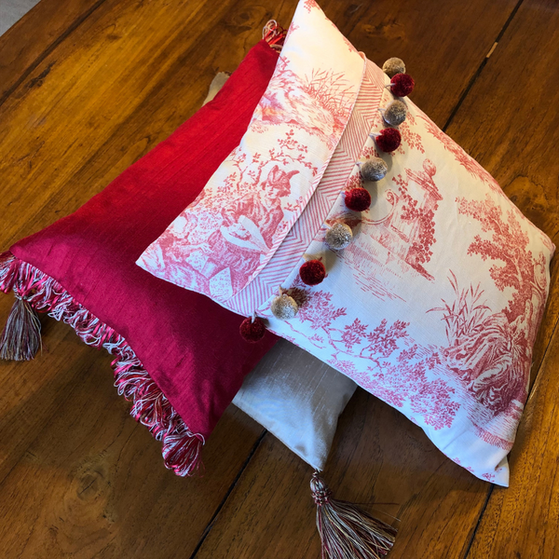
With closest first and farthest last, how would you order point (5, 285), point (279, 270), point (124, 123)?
point (279, 270)
point (5, 285)
point (124, 123)

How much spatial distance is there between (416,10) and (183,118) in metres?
0.59

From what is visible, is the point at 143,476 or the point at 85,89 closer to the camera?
the point at 143,476

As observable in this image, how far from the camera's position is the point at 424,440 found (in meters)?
0.81

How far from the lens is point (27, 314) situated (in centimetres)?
83

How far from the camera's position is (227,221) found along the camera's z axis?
547 mm

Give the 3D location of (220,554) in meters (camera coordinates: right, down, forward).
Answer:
(-0.10, 0.44, 0.75)

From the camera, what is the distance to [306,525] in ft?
2.53

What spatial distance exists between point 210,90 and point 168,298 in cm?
53

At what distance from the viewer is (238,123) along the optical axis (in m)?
0.71

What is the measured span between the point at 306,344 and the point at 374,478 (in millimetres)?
327

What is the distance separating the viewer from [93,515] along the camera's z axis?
76 cm

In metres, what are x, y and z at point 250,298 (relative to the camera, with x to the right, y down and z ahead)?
(-0.04, 0.02, 0.57)

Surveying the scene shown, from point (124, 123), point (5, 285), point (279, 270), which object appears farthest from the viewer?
point (124, 123)

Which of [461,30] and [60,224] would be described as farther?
[461,30]

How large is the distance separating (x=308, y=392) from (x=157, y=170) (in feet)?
1.37

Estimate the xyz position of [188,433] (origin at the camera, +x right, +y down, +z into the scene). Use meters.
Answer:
(-0.14, 0.23, 0.71)

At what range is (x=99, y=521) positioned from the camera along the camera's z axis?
0.76 metres

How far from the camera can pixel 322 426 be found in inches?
30.0

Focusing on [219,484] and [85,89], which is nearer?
[219,484]

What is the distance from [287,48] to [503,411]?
0.61 metres

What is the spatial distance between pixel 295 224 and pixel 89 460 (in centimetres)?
55

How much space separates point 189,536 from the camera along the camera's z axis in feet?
2.49
